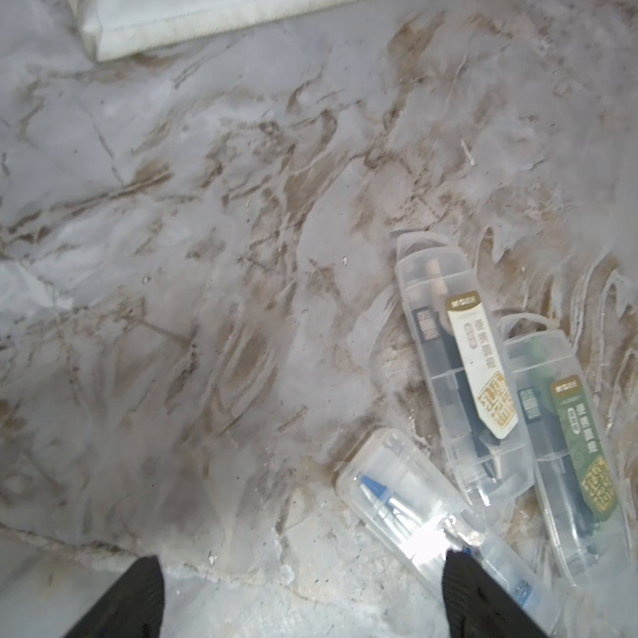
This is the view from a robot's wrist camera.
- If you edit the photo so the white label at pixel 470,323 and the green label at pixel 566,391 trade places, would the green label at pixel 566,391 then be on the left or right of the white label at pixel 470,323?
- left
- If a laser pointer held at the white label at pixel 470,323 put its dot on the green label at pixel 566,391, in which direction across the image was it shining, left or right?
- right
